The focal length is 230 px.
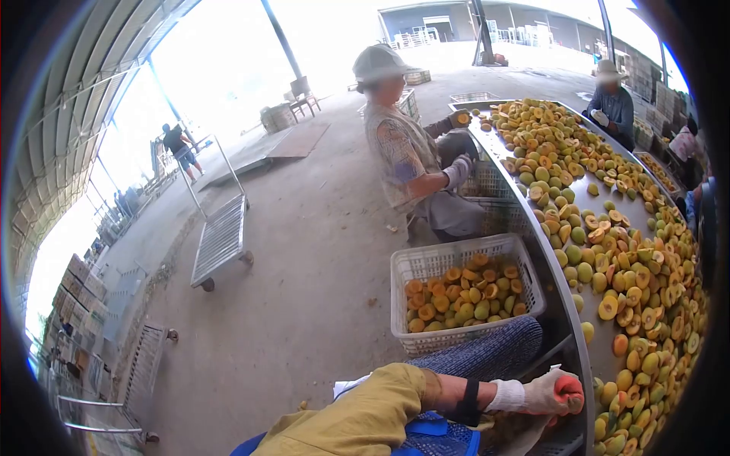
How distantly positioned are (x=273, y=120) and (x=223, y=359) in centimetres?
404.8

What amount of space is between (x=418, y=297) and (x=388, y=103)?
30.83 inches

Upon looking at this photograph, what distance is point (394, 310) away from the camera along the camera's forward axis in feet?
2.394

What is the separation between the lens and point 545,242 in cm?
50.4

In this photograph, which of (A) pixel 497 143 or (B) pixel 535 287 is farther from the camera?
(A) pixel 497 143

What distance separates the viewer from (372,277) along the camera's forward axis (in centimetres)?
118.0

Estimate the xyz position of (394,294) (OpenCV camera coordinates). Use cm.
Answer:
(10.9, 20.0, 78.3)

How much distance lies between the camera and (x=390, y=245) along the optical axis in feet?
4.313

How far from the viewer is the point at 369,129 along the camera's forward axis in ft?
2.662

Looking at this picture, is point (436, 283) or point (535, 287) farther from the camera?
point (436, 283)

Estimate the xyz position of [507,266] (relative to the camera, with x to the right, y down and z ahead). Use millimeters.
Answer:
(602, 126, 833)

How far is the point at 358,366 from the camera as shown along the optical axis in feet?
2.875

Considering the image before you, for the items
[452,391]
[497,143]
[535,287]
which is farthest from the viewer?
[497,143]

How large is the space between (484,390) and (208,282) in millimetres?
1817

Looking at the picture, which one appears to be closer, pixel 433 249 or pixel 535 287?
pixel 535 287

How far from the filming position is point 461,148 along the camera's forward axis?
1.082 metres

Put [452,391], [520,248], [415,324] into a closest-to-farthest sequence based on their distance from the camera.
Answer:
[452,391] → [520,248] → [415,324]

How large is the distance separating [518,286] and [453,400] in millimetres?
628

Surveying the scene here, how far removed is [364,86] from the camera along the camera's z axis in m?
0.626

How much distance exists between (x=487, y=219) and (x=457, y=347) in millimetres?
759

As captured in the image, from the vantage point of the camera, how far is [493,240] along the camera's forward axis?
771mm

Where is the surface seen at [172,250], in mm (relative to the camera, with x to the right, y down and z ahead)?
(-2424, 178, 2240)

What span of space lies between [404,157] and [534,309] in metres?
0.700
